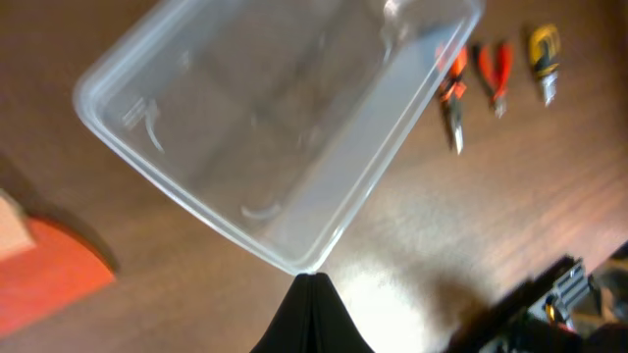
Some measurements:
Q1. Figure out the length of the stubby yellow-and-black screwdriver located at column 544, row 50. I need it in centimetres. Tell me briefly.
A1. 11.4 centimeters or so.

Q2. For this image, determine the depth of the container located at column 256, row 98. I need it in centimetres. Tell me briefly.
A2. Roughly 31.5 centimeters from the viewpoint.

